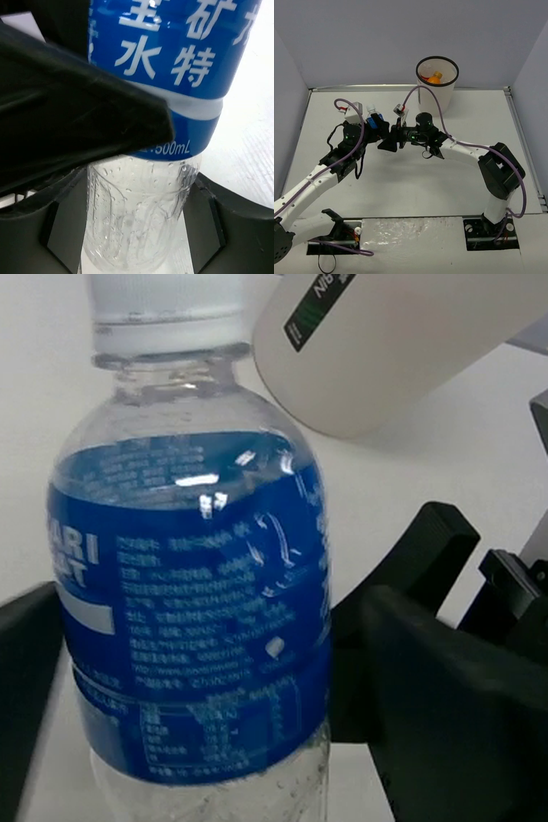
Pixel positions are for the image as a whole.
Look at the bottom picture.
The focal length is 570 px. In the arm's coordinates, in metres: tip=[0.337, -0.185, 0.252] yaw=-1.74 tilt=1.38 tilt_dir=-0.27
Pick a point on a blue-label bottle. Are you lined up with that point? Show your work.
Blue-label bottle: pixel (193, 596)
Spot straight below the gripper: (216, 596)
Offset right in the picture ~ -0.020 m
Offset up in the picture ~ -0.015 m
Picture right, in the arm's axes = (cos(yaw), sin(yaw)) = (cos(-1.74), sin(-1.74)) = (-0.168, -0.986)
Picture up, in the arm's axes = (-sin(yaw), cos(yaw)) = (0.986, -0.168)
Move = offset right * picture right + offset up * picture up = -0.020 * (-0.168, -0.986) + (-0.015) * (0.986, -0.168) = (-0.011, 0.022) m
Target = tip + move = (0.337, -0.185) + (-0.011, 0.022) = (0.326, -0.163) m
Distance to move = sqrt((-0.011)**2 + 0.022**2) = 0.025 m
Lined up (within 0.02 m)? 0.025 >= 0.02, so no
